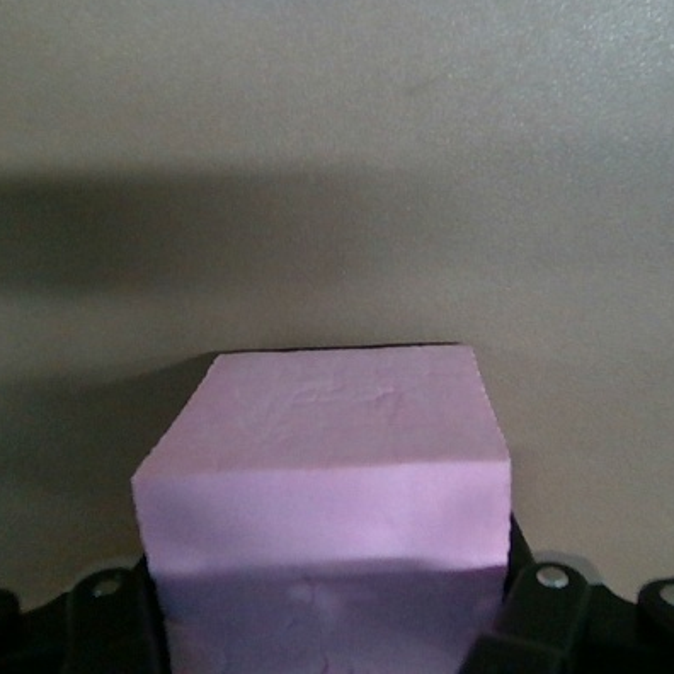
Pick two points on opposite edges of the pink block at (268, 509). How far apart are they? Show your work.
True size ~ 6.2 cm
Edges: (137, 509), (509, 509)
Size in the image = 509 - 137 = 372 px
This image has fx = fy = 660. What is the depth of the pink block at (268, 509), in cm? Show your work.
Distance from the camera = focal length * true size / size in the image = 660 * 6.2 / 372 = 11.0 cm
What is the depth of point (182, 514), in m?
0.11
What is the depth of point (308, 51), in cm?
15.5
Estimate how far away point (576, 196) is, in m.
0.16
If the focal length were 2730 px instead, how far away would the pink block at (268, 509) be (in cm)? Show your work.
Distance from the camera = focal length * true size / size in the image = 2730 * 6.2 / 372 = 45.5 cm
